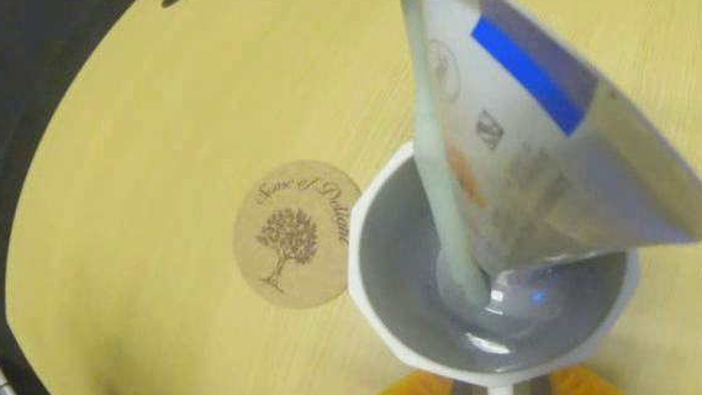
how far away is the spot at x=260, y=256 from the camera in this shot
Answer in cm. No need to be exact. I'd estimate 24 centimetres.
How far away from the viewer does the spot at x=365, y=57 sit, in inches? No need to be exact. Depth: 10 inches.
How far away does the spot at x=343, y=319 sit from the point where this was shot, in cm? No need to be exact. The depth is 20 centimetres.
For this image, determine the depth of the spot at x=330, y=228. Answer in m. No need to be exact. It's about 0.22 metres away.
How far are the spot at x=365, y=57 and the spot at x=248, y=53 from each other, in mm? roughly 117 millimetres
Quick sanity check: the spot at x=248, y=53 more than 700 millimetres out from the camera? no
